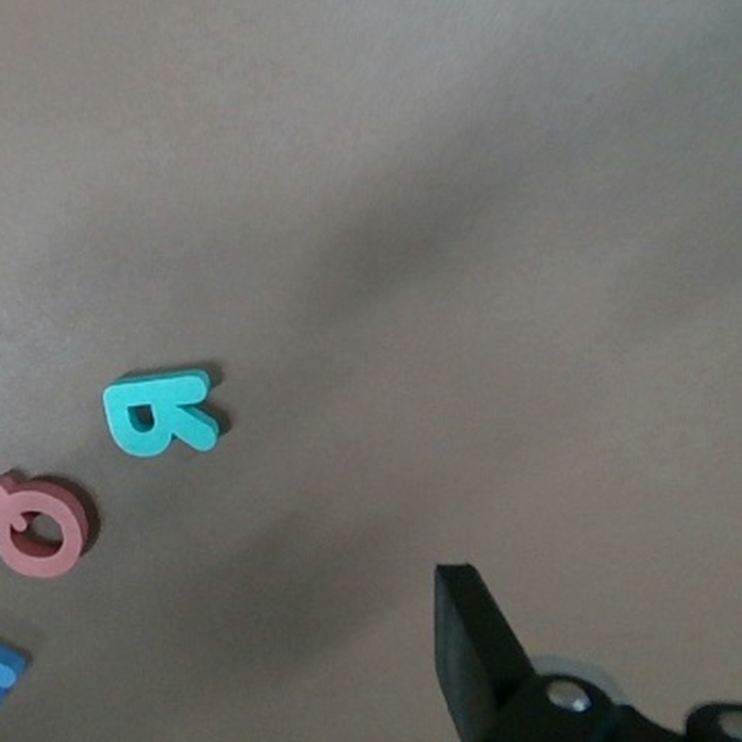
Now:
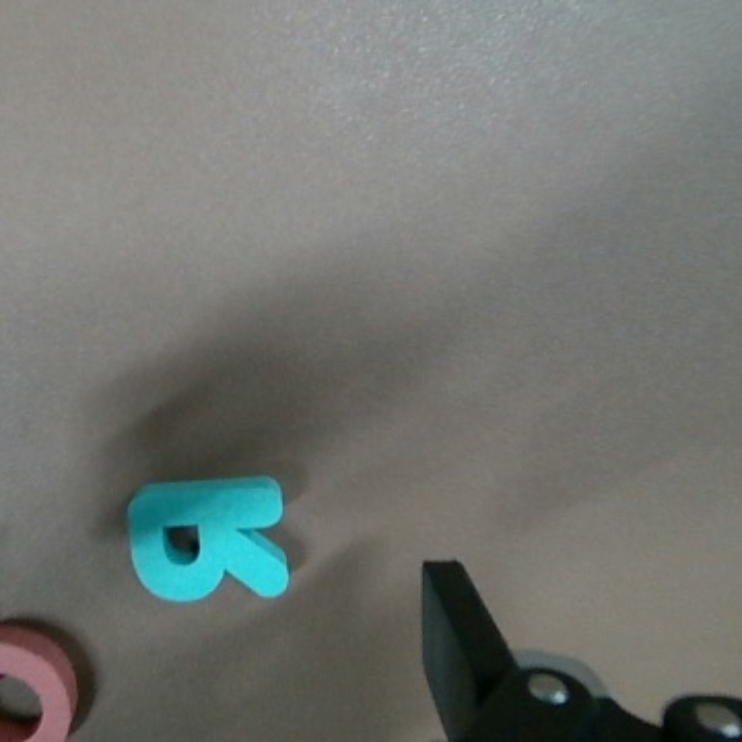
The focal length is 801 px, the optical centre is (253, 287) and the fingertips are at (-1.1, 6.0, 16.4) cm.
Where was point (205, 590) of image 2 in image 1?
[160, 448]
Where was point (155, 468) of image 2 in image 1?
[124, 366]
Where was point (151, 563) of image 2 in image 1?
[123, 432]
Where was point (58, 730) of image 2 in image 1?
[74, 550]
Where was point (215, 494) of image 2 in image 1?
[161, 382]
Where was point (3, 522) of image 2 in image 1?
[24, 411]
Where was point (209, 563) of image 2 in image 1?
[161, 430]
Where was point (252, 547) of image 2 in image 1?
[189, 417]
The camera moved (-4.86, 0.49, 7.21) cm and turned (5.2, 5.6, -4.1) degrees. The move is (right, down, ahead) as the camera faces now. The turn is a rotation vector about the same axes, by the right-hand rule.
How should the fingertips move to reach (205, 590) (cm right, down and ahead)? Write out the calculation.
Match in image 1: (160, 448)
Lens distortion: small
With the camera's turn undone = (160, 448) rotated by (-5.2, -5.6, 4.1) degrees = (62, 518)
Disparity in x = 62 − 205 = -143 px
Pixels from centre = 62 − 253 = -191 px
Depth = (focal length × move right − pixels from centre × move ahead) ÷ disparity = (801 × (-4.86) − (-191) × 7.21) ÷ (-143) = (-3892.86 − (-1377.11)) ÷ (-143) = -2515.75 ÷ (-143) = 17.6 cm
Right of the camera = (x − centre x) × depth ÷ focal length = (205 − 253) × 17.6 ÷ 801 = -1.1 cm
Down from the camera = (y − centre y) × depth ÷ focal length = (590 − 287) × 17.6 ÷ 801 = 6.7 cm
From the fingertips = (right, down, depth) − fingertips = (-1.1, 6.7, 17.6) − (-1.1, 6.0, 16.4) = (0.0, 0.7, 1.2) cm
Between the fingers? maybe
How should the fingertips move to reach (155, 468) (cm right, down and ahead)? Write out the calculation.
Match in image 1: (124, 366)
Lens distortion: small
With the camera's turn undone = (124, 366) rotated by (-5.2, -5.6, 4.1) degrees = (32, 430)
Disparity in x = 32 − 155 = -123 px
Pixels from centre = 32 − 253 = -221 px
Depth = (focal length × move right − pixels from centre × move ahead) ÷ disparity = (801 × (-4.86) − (-221) × 7.21) ÷ (-123) = (-3892.86 − (-1593.41)) ÷ (-123) = -2299.45 ÷ (-123) = 18.7 cm
Right of the camera = (x − centre x) × depth ÷ focal length = (155 − 253) × 18.7 ÷ 801 = -2.3 cm
Down from the camera = (y − centre y) × depth ÷ focal length = (468 − 287) × 18.7 ÷ 801 = 4.2 cm
From the fingertips = (right, down, depth) − fingertips = (-2.3, 4.2, 18.7) − (-1.1, 6.0, 16.4) = (-1.2, -1.8, 2.3) cm
Between the fingers? no
